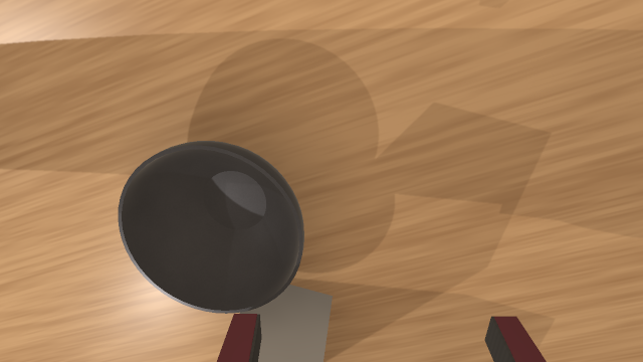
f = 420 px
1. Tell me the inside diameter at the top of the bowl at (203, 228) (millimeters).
84 millimetres
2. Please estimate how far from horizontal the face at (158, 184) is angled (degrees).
58°
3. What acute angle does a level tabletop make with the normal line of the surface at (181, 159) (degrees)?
35°
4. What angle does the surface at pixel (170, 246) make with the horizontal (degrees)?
59°
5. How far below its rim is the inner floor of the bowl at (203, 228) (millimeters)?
39 millimetres
